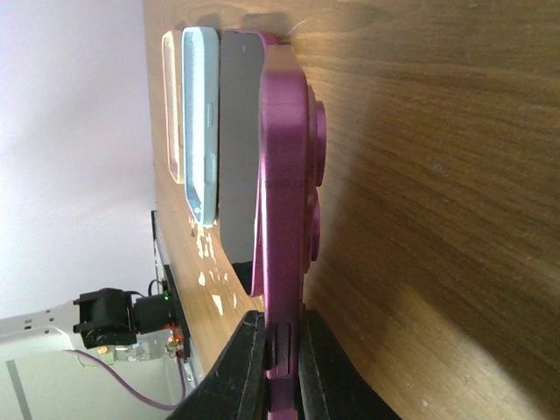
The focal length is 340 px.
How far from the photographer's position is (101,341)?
529mm

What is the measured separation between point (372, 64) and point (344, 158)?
0.032m

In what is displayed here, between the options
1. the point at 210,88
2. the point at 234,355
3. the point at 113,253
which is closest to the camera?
the point at 234,355

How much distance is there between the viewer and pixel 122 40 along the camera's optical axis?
0.657 meters

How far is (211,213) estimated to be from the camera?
10.95 inches

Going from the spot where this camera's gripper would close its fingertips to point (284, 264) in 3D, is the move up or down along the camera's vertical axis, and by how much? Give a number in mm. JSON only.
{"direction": "up", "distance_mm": 23}

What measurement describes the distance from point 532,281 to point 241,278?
0.556 ft

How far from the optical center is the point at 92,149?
0.720 metres

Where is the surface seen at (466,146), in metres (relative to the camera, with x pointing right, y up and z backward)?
(0.043, 0.015, -0.078)

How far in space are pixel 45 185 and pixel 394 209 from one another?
2.654 ft

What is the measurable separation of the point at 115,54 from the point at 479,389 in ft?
2.536

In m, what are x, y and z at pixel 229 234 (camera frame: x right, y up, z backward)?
(-0.035, -0.015, -0.230)

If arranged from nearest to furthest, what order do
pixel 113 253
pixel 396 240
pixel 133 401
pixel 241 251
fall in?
1. pixel 396 240
2. pixel 241 251
3. pixel 113 253
4. pixel 133 401

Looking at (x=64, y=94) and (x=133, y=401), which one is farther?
(x=133, y=401)

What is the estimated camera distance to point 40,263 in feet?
2.559

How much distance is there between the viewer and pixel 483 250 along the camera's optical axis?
77 mm

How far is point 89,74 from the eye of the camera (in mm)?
660

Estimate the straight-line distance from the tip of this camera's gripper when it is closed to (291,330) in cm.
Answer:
2.7

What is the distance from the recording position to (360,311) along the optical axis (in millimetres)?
122

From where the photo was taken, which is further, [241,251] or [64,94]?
[64,94]

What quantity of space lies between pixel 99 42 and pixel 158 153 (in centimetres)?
24.7

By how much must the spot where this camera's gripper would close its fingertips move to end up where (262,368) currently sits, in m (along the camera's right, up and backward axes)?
(-0.004, 0.002, 0.029)

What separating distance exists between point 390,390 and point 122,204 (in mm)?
808

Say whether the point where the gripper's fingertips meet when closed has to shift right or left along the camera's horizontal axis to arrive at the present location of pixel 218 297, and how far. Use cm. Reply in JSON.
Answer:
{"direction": "left", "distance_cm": 5.9}

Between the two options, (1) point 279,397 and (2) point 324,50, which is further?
(2) point 324,50

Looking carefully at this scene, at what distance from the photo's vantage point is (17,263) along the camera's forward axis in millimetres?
757

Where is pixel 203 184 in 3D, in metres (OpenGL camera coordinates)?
(-0.060, 0.021, -0.265)
